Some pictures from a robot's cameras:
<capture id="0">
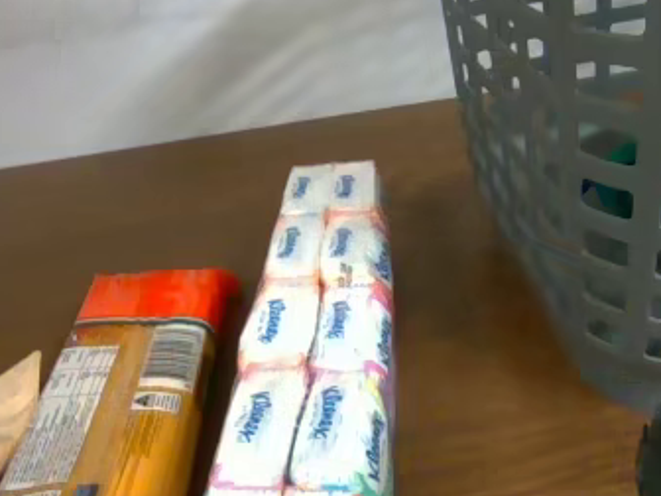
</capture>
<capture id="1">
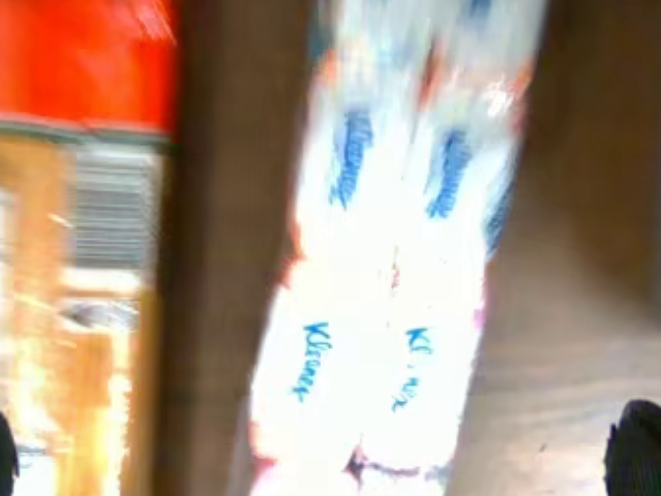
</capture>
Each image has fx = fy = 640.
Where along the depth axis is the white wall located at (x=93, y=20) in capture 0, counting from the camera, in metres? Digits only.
0.560
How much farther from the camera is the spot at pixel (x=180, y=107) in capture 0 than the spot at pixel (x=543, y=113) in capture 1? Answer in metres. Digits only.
0.377
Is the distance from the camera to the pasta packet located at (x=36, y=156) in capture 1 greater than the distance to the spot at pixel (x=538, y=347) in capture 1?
no
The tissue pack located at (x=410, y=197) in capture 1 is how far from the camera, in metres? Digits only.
0.158
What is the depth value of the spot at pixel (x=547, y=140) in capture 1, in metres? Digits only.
0.233
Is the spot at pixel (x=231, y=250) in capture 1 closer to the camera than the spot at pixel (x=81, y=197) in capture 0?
yes
